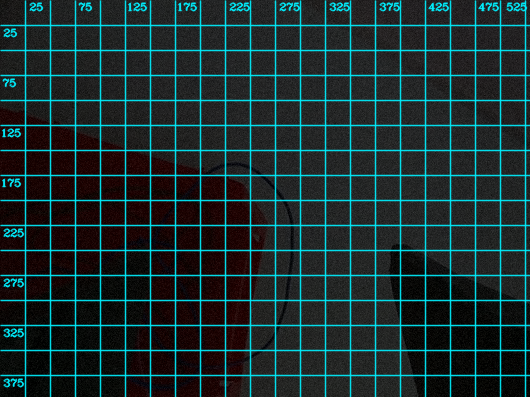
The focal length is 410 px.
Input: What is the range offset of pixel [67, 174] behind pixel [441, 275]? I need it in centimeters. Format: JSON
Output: {"value_cm": 10.5}
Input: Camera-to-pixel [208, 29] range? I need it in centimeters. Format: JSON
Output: {"value_cm": 34.0}
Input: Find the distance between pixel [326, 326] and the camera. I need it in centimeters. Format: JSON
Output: {"value_cm": 31.8}
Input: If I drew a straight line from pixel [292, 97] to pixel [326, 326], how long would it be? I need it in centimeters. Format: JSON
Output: {"value_cm": 19.5}
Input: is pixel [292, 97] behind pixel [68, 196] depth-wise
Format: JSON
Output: {"value": true}
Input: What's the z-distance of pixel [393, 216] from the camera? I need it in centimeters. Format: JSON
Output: {"value_cm": 37.7}
